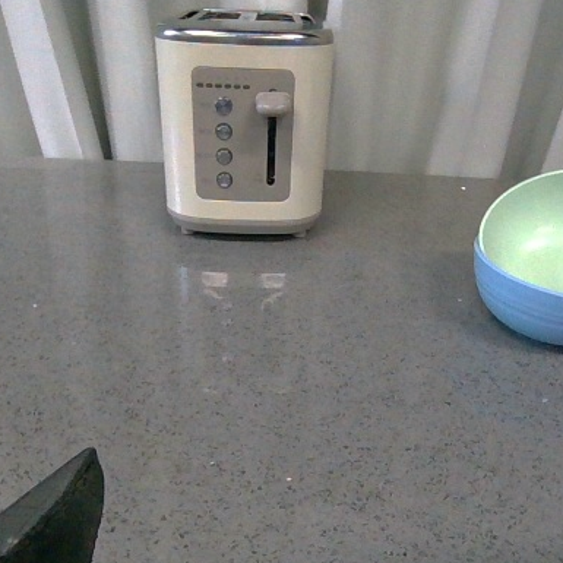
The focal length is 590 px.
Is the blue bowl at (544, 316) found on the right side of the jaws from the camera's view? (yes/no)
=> Yes
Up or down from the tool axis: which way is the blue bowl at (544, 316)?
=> Down
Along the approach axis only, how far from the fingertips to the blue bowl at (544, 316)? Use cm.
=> 27.5 centimeters
